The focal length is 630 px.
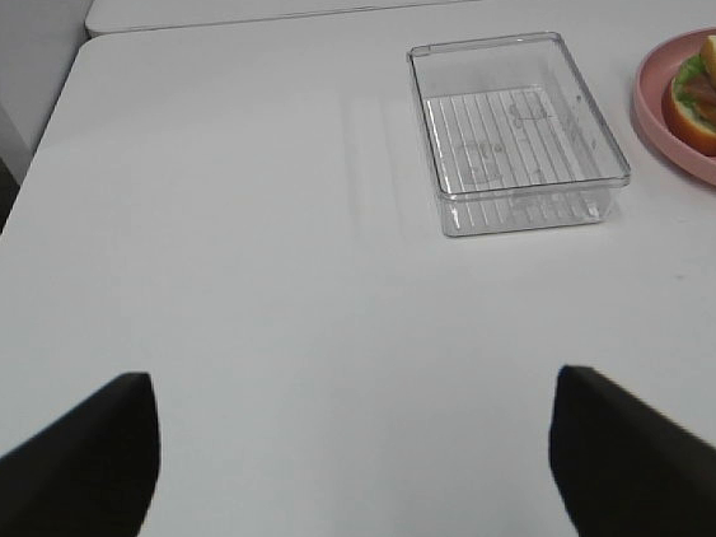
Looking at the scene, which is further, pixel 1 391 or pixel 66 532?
pixel 1 391

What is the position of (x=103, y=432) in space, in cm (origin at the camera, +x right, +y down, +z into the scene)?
(-3.9, 2.5, 9.7)

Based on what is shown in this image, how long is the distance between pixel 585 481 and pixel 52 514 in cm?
8.2

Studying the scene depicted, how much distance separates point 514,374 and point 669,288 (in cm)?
13.0

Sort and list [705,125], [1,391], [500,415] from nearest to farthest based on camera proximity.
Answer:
[500,415], [1,391], [705,125]

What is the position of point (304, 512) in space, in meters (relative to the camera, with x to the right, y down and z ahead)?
(-0.029, 0.133, 0.350)

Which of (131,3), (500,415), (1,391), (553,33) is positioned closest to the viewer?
(500,415)

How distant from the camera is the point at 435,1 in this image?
0.683 metres

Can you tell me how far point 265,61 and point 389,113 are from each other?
0.153 metres

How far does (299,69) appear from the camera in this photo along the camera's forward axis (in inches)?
24.31

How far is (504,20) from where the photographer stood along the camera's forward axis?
2.141 ft

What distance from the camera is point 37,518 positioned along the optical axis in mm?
78

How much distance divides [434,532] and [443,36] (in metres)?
0.486

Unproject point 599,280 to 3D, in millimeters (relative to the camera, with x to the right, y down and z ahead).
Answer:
(167, 8, 438)

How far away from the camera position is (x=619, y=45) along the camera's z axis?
61.3cm

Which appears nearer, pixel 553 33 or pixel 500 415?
pixel 500 415

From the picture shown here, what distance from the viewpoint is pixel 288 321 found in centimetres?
43.0

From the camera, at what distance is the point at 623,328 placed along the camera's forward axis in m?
0.412

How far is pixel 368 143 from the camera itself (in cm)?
54.2

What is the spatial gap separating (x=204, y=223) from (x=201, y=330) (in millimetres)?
101

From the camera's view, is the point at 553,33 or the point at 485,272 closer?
the point at 485,272

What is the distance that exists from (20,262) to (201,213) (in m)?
0.138

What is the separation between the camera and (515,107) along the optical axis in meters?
0.562
